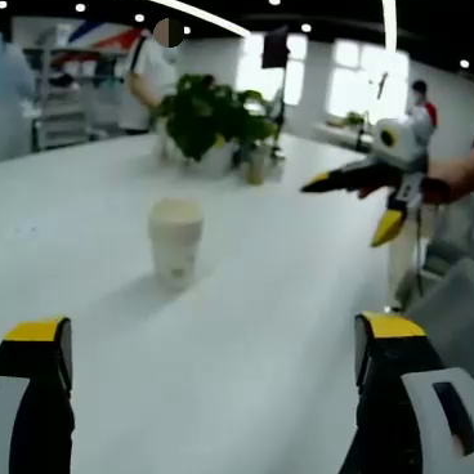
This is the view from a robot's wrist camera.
Question: Whats the length of the pale paper cup
Roughly is fine. Say it as you would aloud.
Answer: one hundred twenty-five millimetres

Question: The pale paper cup width? Roughly is fine. Say it as you would aloud.
Answer: sixty millimetres

Question: What is the depth value of the pale paper cup? Roughly is fine. Say it as you would aloud.
Answer: three hundred twenty-seven millimetres

Question: How far does the camera sit from the white table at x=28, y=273? Roughly is fine. Say it as you would aloud.
Answer: three hundred forty-three millimetres

Question: Distance between the white table and the potted plant at x=215, y=120 please
Roughly is fine. Say it as you would aloud.
Answer: five hundred eighty-six millimetres

